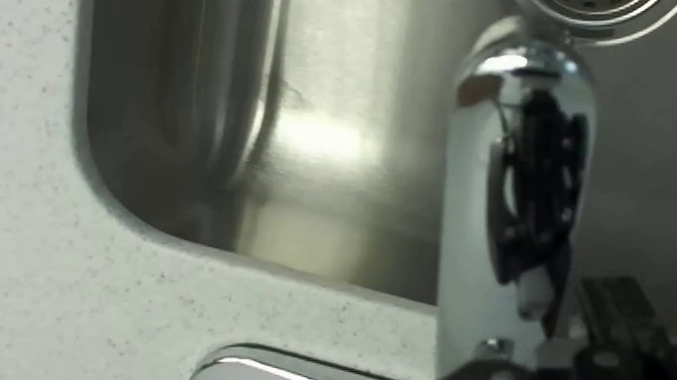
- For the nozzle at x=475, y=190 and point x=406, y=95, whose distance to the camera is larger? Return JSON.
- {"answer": "point x=406, y=95"}
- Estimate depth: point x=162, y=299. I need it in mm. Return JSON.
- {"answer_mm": 331}
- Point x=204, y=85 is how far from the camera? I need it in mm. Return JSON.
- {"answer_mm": 426}
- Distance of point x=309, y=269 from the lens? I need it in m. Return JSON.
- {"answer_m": 0.357}
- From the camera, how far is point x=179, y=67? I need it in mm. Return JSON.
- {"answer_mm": 415}
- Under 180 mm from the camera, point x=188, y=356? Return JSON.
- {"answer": false}
